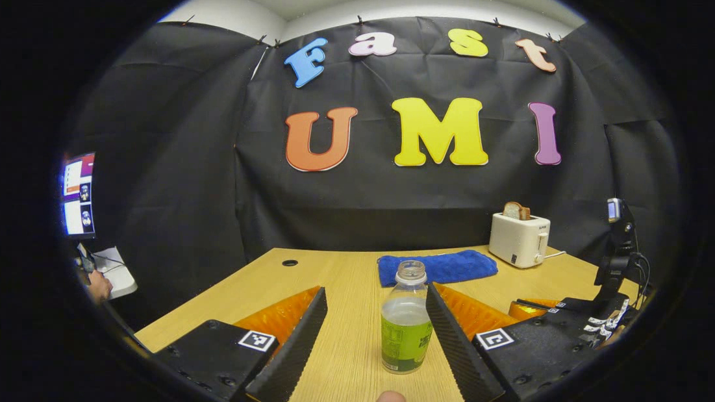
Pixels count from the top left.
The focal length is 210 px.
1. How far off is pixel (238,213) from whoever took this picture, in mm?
749
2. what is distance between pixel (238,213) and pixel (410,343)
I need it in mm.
811
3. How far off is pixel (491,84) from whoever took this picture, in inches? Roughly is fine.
22
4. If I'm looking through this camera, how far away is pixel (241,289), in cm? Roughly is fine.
38
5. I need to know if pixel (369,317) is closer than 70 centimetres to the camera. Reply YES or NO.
YES
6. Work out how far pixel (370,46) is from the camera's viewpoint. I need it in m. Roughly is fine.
0.67
